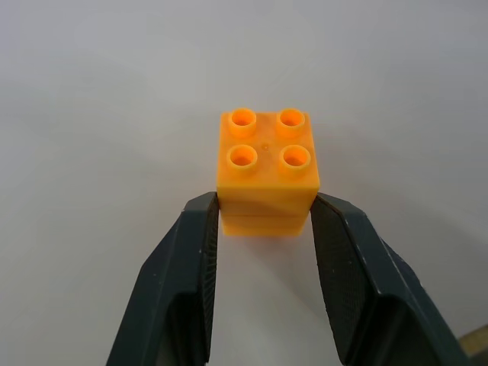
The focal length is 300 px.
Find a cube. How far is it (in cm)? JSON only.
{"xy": [268, 171], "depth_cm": 9.3}
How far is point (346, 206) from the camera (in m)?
0.082
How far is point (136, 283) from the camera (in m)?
0.063
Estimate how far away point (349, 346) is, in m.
0.066
